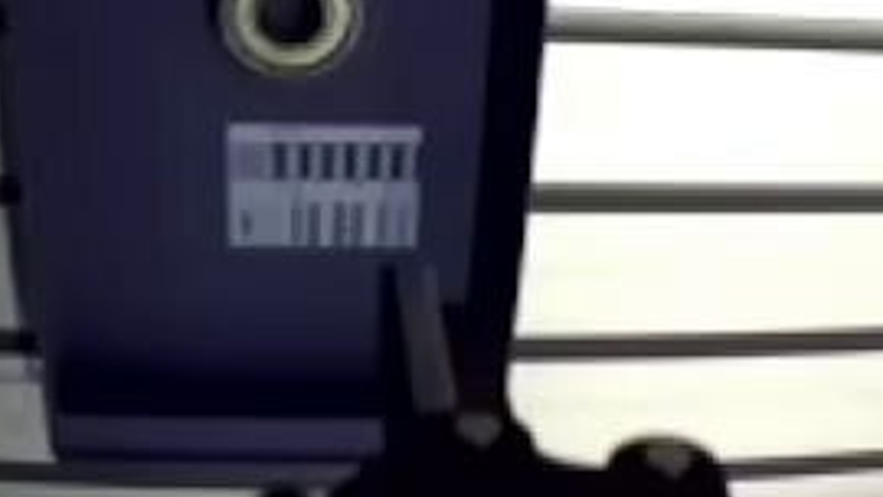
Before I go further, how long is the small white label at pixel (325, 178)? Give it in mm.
About 49 millimeters.
